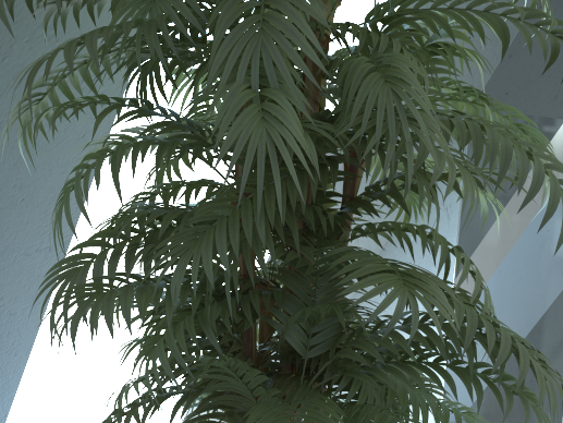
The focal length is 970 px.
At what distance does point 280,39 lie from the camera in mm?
1234

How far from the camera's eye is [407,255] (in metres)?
3.16

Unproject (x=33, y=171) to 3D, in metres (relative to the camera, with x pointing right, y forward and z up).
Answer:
(-0.62, 2.45, 0.10)

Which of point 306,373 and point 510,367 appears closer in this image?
point 306,373

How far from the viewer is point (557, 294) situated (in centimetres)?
263

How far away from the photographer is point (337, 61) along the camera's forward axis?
1.48 metres

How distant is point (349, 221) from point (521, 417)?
1.39m

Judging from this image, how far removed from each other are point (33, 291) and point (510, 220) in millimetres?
1380

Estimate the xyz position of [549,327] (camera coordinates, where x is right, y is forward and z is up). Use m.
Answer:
(0.75, 2.65, -0.32)

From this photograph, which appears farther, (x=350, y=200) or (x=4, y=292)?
(x=4, y=292)

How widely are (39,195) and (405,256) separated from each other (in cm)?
124

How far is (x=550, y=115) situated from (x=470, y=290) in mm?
586

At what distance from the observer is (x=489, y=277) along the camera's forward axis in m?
2.85

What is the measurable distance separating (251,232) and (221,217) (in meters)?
0.06

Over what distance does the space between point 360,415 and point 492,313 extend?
261 mm

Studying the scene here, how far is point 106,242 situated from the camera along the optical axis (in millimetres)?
1454

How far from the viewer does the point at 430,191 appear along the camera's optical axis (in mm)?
1464

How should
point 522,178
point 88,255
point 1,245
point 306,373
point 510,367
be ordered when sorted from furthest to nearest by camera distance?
1. point 510,367
2. point 1,245
3. point 306,373
4. point 88,255
5. point 522,178

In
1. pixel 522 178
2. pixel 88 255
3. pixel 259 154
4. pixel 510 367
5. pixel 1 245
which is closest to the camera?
pixel 259 154

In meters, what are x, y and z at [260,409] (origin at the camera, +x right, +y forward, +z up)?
(-0.03, 1.38, -0.28)

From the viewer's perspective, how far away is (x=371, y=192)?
1.59 metres

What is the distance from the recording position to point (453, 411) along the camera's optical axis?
1.51 m

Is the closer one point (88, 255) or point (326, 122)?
point (326, 122)
